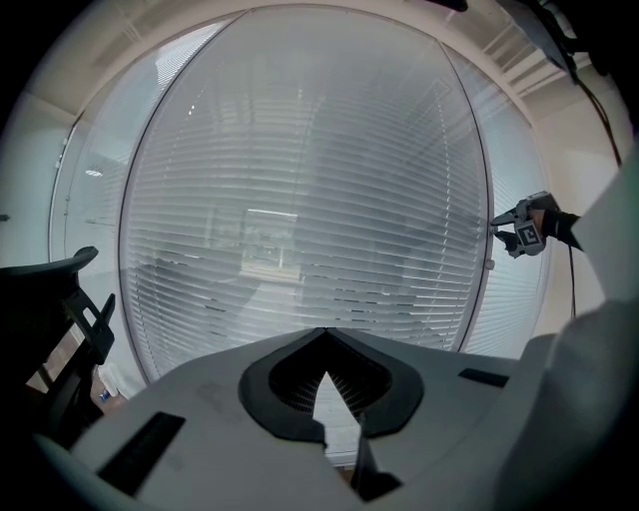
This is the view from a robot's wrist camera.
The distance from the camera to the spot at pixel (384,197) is 28.3 centimeters.
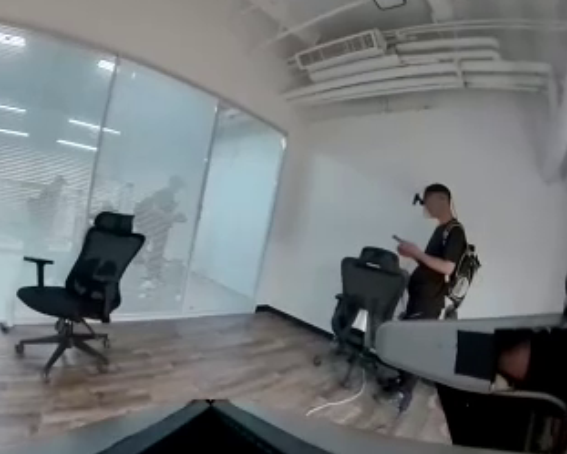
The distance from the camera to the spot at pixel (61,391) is 97.2 centimeters.
